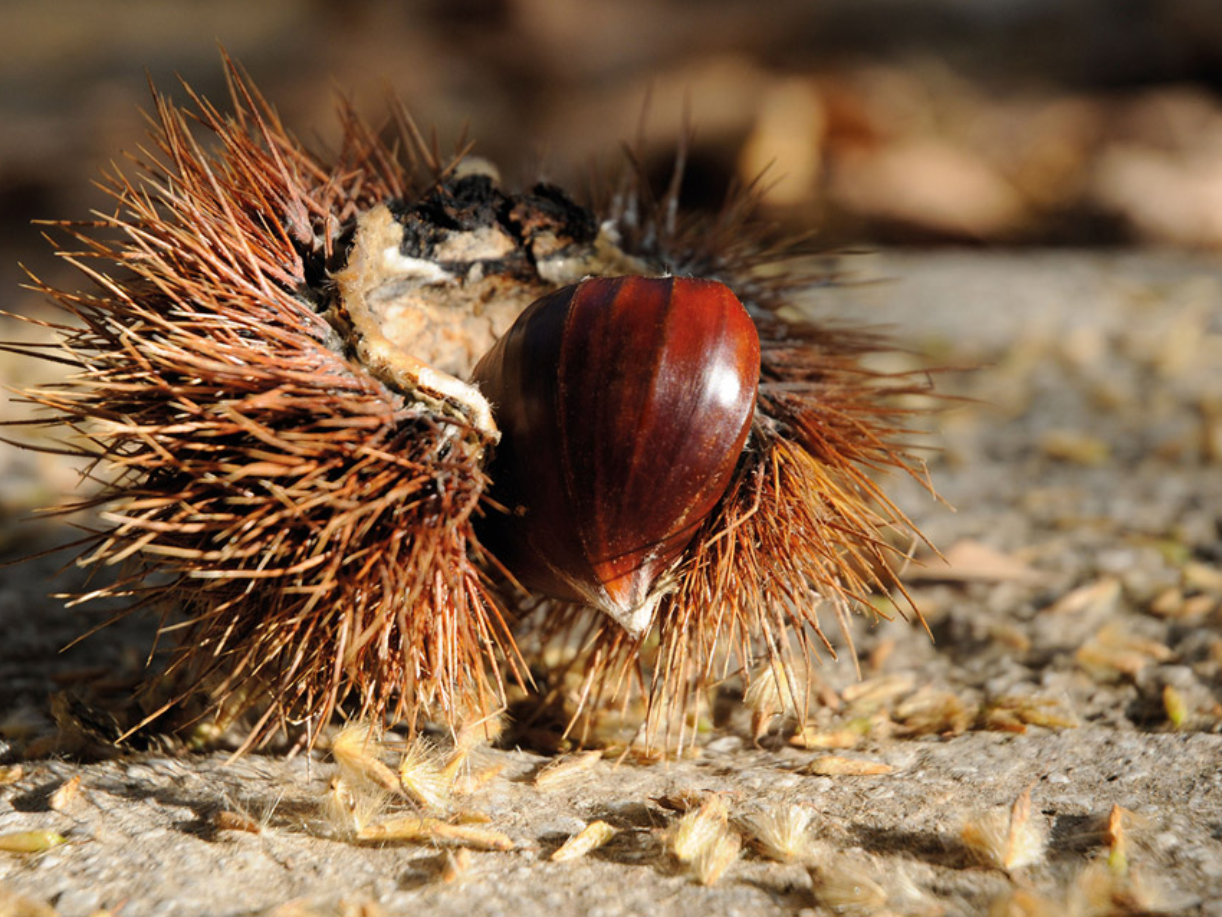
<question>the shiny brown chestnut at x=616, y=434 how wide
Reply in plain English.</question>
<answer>The breadth of the shiny brown chestnut at x=616, y=434 is about 0.023m.</answer>
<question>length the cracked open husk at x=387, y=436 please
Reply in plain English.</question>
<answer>Judging from the image, the cracked open husk at x=387, y=436 is about 0.080m long.</answer>
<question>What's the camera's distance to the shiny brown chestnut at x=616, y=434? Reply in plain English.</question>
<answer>The estimated depth of the shiny brown chestnut at x=616, y=434 from the camera is 0.128m.</answer>
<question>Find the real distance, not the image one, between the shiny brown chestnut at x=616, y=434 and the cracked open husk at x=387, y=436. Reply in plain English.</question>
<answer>The cracked open husk at x=387, y=436 lies at a distance from the shiny brown chestnut at x=616, y=434 of about 0.020m.</answer>
